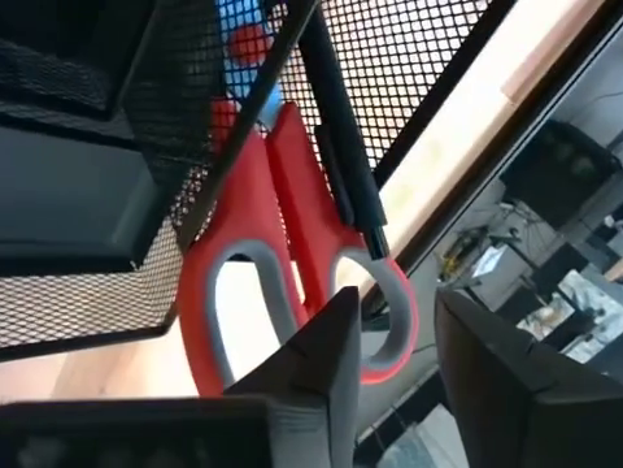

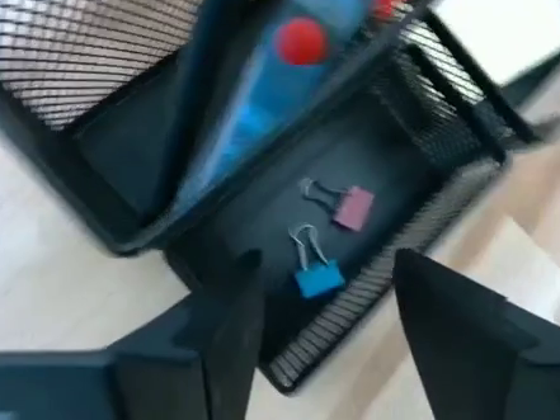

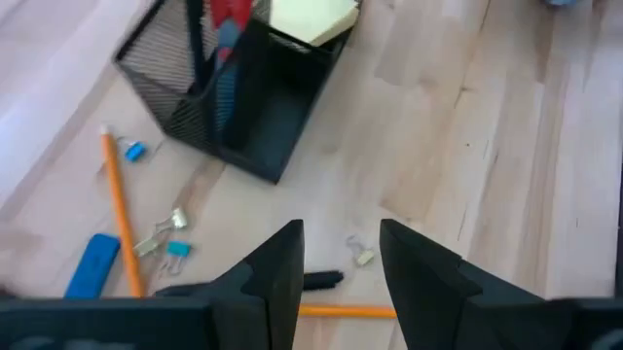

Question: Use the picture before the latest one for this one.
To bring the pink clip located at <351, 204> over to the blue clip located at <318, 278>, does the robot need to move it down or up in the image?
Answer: Down.

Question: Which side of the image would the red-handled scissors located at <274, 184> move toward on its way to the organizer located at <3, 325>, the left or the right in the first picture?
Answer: Left.

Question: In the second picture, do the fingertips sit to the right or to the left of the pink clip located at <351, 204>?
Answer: Left.

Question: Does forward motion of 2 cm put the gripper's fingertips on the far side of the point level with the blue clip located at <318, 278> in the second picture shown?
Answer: No.

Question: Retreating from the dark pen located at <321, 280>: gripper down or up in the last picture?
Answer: Up.

